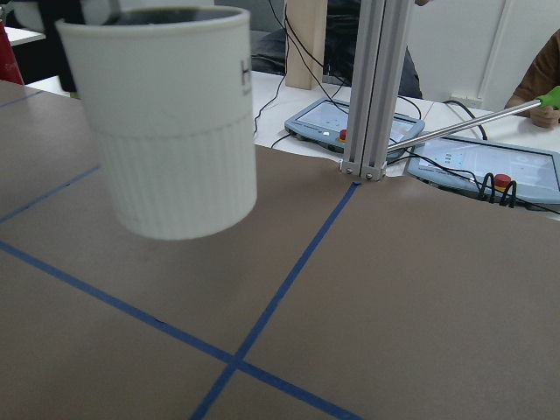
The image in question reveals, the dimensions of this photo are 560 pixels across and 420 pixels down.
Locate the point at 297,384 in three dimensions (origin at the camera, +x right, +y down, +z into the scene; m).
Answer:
(0.014, 0.157, 0.360)

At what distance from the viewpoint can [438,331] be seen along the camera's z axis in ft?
1.345

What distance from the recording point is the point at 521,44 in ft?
6.783

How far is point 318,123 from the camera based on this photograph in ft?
3.310

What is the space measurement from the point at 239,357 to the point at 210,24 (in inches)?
12.15

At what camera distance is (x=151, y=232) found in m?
0.200

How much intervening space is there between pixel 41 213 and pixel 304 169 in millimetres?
395

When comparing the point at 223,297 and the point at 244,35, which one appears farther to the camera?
the point at 223,297

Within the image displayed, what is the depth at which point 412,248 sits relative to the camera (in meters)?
0.513

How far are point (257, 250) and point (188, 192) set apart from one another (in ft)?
1.065

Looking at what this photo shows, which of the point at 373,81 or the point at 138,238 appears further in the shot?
the point at 373,81

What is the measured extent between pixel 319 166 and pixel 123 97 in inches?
20.93

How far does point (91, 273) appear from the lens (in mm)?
470

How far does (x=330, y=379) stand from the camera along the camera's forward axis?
1.196ft

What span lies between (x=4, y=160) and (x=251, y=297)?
535 mm

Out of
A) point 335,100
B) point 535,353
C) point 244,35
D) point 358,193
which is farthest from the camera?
point 335,100

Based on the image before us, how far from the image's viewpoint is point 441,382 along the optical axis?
1.190 feet

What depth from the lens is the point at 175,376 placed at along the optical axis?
0.364m

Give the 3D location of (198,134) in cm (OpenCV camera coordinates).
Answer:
(-3.6, -3.3, 17.7)

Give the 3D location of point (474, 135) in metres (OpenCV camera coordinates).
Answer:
(0.478, -0.182, 0.999)

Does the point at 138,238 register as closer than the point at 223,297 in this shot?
No

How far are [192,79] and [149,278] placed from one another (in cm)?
34.8

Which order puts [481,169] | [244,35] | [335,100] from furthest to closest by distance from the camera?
1. [335,100]
2. [481,169]
3. [244,35]
